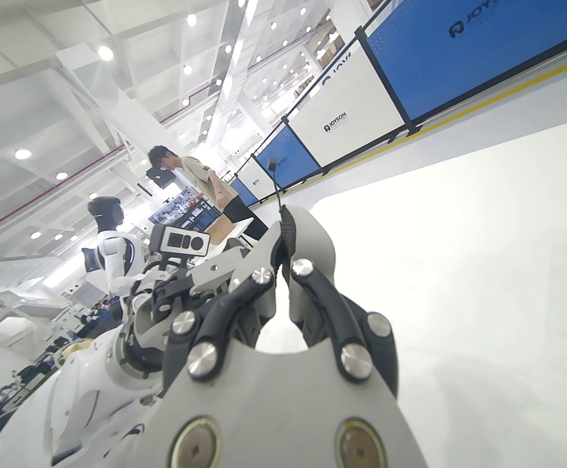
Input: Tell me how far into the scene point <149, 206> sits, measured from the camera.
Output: ~497.1 cm
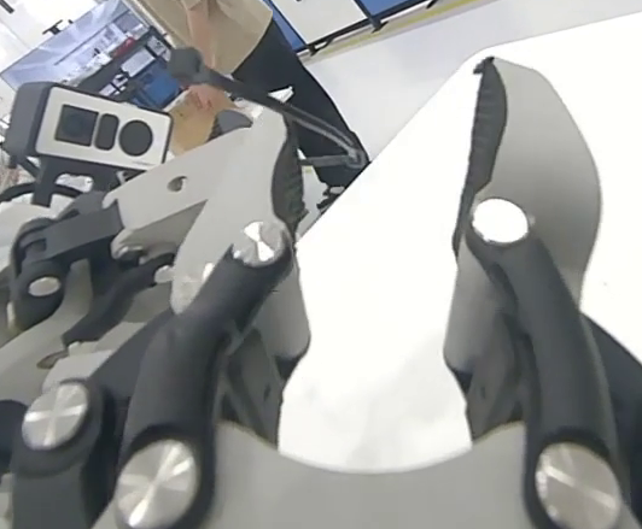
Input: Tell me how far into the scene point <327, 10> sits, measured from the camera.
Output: ~394.3 cm
